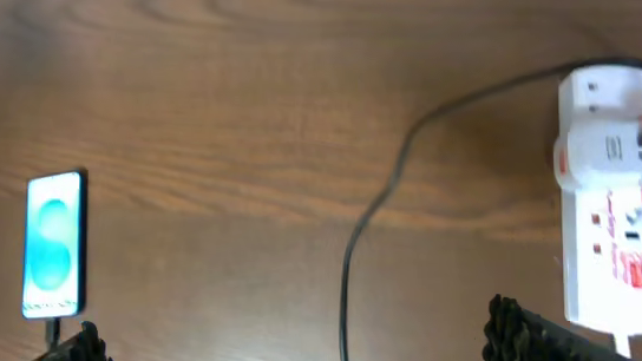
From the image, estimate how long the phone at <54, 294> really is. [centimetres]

15.5

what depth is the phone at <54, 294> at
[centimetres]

40.2

